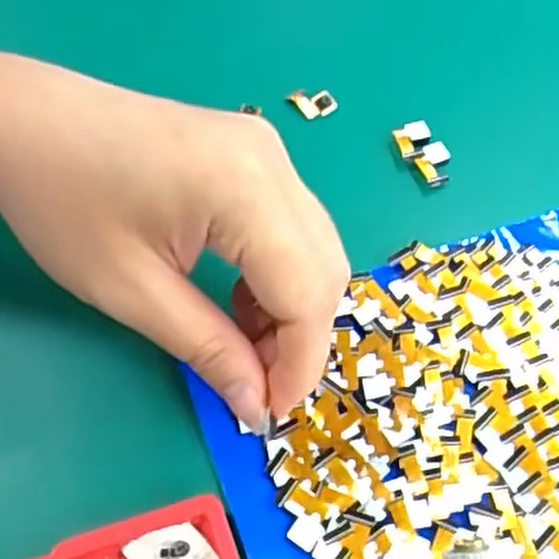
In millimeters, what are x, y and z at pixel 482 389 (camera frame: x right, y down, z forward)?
(69, 38, 255)

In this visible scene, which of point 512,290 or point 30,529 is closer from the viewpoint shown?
point 30,529

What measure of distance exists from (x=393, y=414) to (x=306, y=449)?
0.103 feet

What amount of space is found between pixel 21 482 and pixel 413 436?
127 millimetres

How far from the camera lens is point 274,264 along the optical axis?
0.640 ft

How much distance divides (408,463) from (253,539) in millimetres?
54

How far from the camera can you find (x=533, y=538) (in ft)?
0.752

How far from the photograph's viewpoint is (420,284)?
27.4cm

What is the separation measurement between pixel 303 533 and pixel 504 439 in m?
0.072

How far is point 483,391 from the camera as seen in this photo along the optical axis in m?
0.254

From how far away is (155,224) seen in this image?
0.194 metres

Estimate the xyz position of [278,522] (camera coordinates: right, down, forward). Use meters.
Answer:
(0.000, 0.075, 0.232)

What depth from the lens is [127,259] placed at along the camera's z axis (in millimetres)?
198

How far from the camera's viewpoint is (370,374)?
256 mm

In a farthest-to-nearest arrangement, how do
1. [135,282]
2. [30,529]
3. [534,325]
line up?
[534,325] > [30,529] > [135,282]

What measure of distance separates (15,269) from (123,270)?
0.086m

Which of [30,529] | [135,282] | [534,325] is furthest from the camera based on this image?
[534,325]

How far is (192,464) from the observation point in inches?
9.65

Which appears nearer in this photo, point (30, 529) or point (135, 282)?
point (135, 282)

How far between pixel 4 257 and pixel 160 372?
6.8 centimetres

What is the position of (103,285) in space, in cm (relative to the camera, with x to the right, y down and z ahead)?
(-4.6, 0.2, 20.2)

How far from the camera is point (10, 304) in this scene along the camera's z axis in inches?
10.43

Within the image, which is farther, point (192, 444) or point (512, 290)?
point (512, 290)
